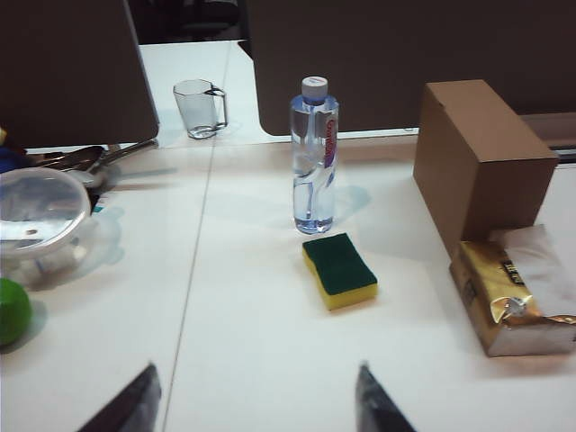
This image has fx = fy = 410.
**Question:** To shove the tissue pack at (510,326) toward the middle of the image, which side of it do you press on, left or right?
**Answer:** right

**Question:** After rotating the image a quarter turn to the left, would the tissue pack sit above or below the sponge?
**Answer:** above

